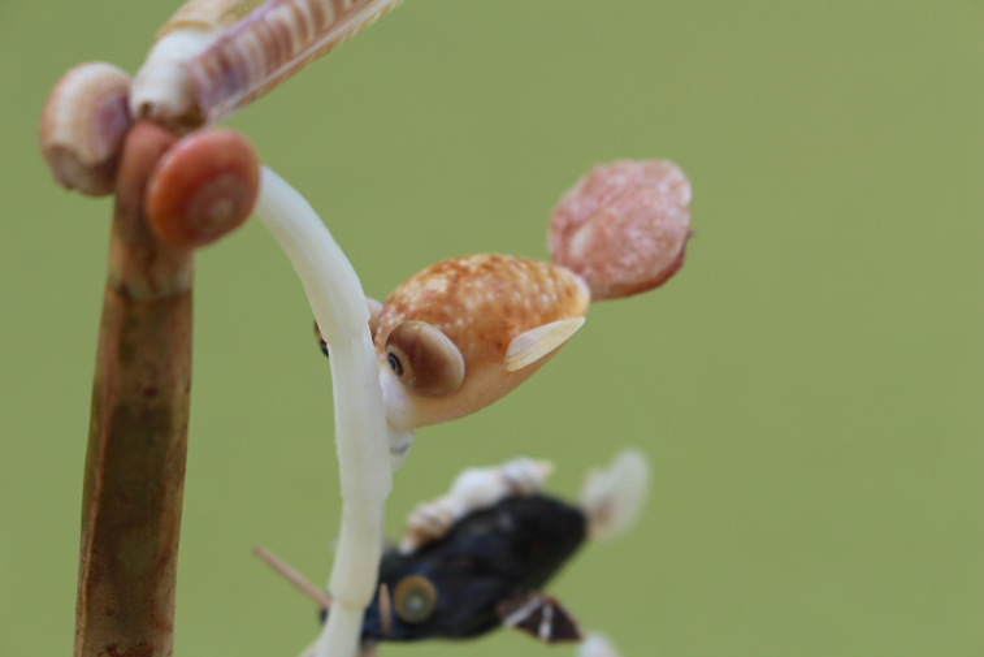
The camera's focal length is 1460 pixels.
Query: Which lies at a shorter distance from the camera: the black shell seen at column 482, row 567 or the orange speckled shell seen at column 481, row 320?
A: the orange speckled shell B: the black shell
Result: A
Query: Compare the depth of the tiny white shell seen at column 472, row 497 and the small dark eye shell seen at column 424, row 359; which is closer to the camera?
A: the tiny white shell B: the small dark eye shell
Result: B
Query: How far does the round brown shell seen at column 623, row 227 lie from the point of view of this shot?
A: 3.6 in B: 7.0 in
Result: B
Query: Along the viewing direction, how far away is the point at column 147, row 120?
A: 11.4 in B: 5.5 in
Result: B
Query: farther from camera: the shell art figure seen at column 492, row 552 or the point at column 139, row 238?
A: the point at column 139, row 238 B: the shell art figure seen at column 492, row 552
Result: B
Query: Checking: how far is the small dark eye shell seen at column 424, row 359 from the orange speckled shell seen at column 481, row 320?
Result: 0.3 in
